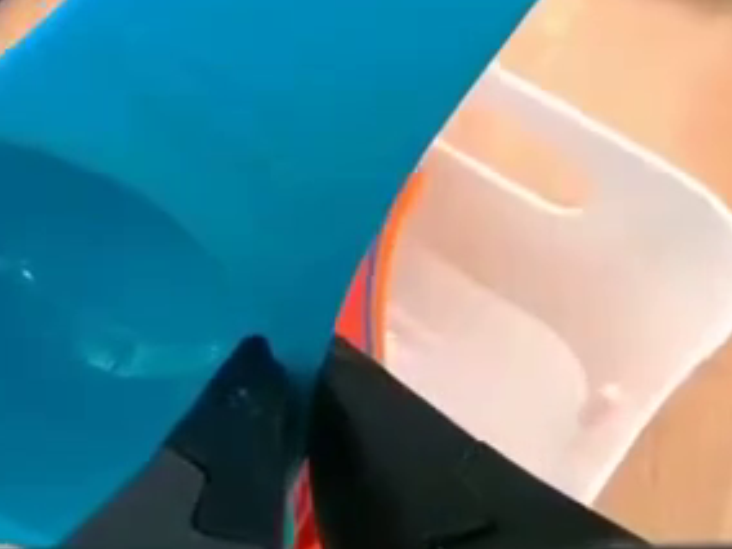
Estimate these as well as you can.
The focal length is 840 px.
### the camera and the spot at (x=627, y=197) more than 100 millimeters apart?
Yes

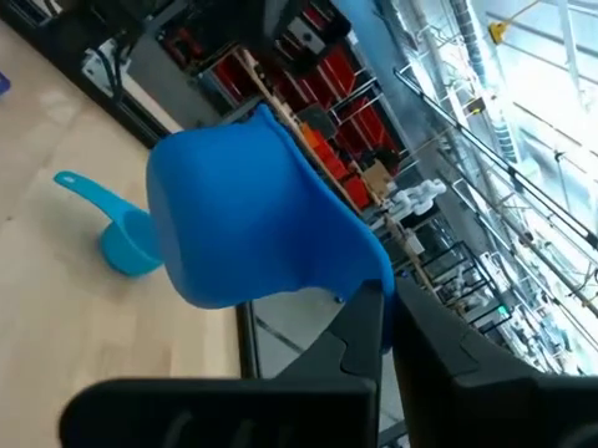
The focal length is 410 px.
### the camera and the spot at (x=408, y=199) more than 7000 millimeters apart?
No

